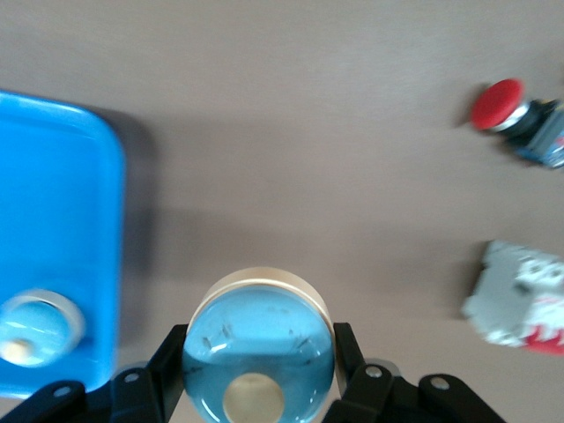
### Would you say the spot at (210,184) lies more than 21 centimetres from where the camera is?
Yep.

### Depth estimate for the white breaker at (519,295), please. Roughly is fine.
26 centimetres.

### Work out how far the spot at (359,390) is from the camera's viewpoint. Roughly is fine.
10 centimetres.

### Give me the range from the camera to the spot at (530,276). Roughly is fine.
26 centimetres.

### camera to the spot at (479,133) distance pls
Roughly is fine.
27 centimetres.

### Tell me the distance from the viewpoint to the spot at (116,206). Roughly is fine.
25 centimetres.

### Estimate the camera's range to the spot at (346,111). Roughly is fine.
26 centimetres.

